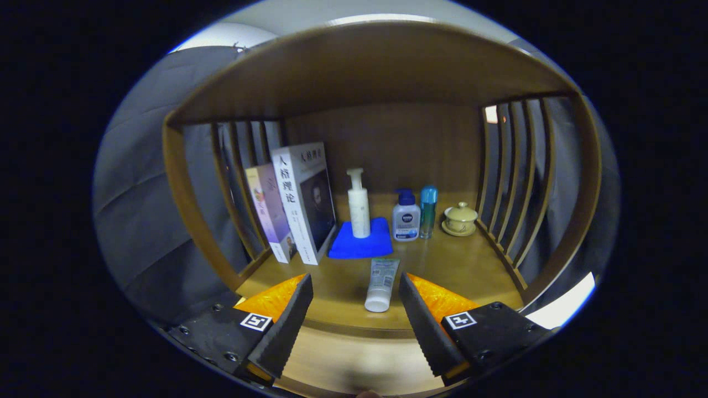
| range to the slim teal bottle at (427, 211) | 36cm |
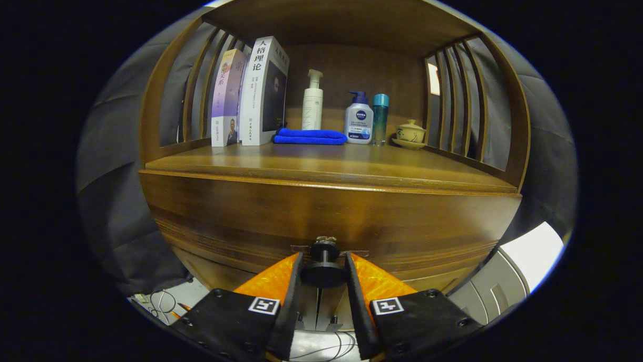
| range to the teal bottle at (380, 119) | 35cm |
